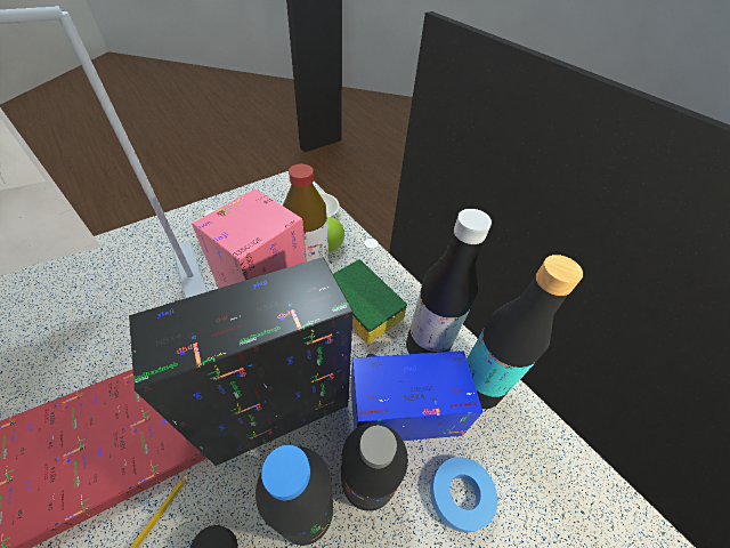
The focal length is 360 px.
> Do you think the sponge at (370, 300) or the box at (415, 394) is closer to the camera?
box
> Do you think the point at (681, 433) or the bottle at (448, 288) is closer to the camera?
bottle at (448, 288)
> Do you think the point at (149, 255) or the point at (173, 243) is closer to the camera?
point at (173, 243)
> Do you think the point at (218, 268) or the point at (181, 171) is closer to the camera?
point at (218, 268)
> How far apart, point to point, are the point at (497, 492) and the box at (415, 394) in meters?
0.145
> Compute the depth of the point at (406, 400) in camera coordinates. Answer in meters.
0.366
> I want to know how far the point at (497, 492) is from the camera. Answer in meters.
0.386
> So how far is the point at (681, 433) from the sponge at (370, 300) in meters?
0.657
